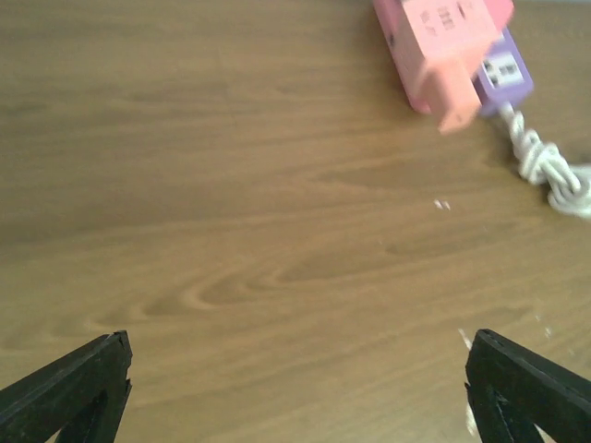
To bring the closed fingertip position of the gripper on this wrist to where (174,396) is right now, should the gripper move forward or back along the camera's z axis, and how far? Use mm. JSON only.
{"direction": "forward", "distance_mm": 132}

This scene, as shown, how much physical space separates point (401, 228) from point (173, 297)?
19.4 cm

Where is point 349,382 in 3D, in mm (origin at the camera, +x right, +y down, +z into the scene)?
(40, 114, 261)

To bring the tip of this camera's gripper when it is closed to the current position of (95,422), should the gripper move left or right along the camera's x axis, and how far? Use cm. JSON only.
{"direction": "left", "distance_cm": 4.6}

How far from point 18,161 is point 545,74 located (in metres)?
0.56

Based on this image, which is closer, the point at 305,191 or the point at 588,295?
the point at 305,191

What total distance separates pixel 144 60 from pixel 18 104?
9.7cm

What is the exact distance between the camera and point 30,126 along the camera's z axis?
0.25 metres

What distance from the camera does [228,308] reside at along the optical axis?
0.831 ft

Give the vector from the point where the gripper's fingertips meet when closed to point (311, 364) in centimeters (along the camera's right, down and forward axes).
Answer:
(1.2, 6.5, 16.3)

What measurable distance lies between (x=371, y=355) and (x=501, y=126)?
29.3 cm

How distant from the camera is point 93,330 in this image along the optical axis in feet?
0.74

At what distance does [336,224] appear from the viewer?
29.8cm

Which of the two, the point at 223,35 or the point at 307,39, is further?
the point at 307,39

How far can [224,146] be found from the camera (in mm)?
291

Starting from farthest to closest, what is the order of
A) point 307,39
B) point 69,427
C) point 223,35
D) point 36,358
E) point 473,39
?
point 307,39 → point 223,35 → point 473,39 → point 36,358 → point 69,427

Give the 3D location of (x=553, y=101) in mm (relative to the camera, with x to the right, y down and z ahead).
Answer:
(315, -150, 435)

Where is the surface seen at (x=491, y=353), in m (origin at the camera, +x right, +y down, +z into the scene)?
(0.045, 0.030, 0.082)

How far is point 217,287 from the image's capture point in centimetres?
25.5

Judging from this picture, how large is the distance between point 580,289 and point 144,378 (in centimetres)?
40.0

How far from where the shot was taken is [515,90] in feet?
1.18

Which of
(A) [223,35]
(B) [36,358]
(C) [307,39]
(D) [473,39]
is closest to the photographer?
(B) [36,358]

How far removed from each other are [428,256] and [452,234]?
3.5cm

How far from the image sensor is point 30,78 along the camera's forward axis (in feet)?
0.86

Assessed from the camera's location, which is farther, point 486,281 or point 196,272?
point 486,281

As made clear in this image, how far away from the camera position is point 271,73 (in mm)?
326

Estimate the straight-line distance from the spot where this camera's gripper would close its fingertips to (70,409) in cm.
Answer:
5.1
